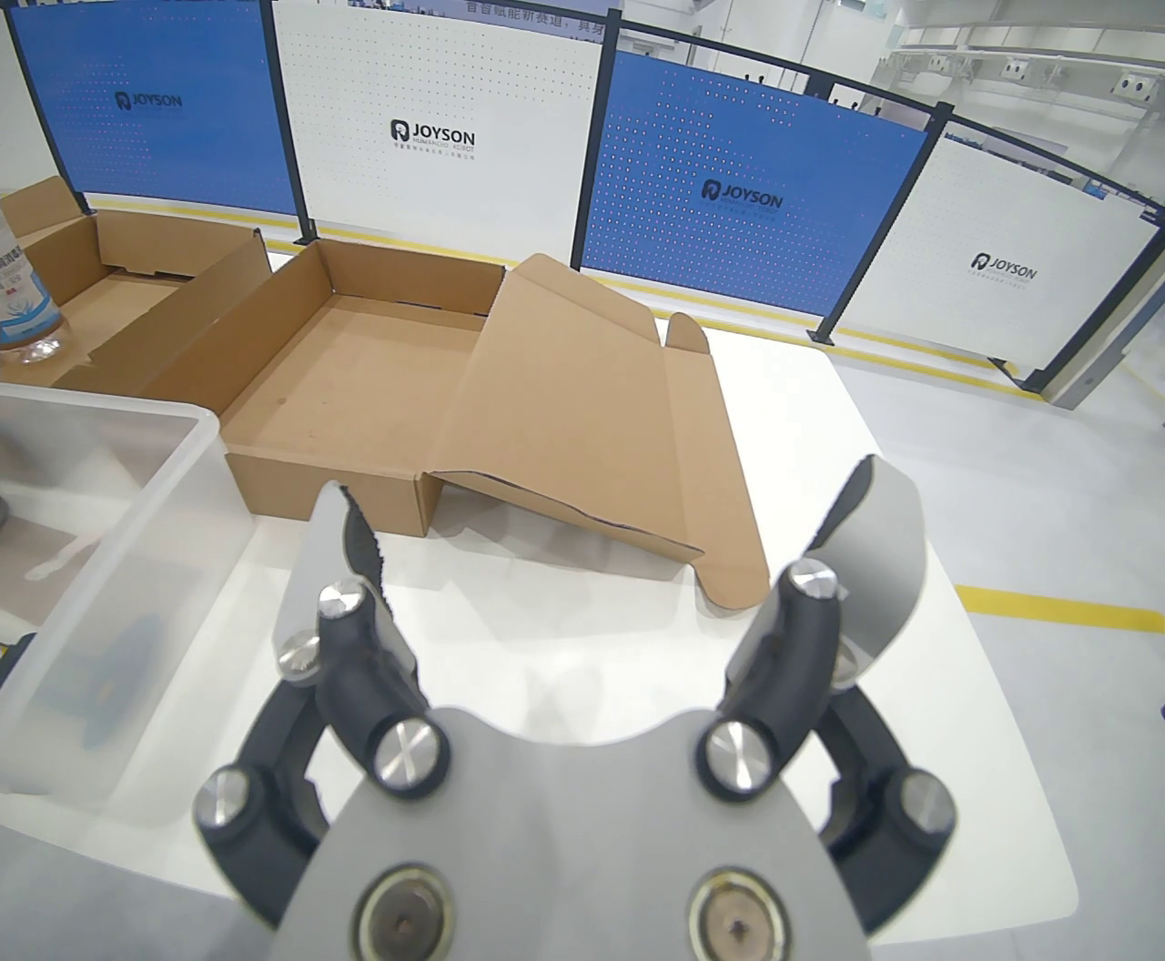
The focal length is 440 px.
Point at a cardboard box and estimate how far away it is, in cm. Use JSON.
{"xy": [366, 369], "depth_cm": 42.8}
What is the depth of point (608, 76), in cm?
178.2
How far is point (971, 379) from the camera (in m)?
2.389
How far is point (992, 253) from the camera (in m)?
2.038
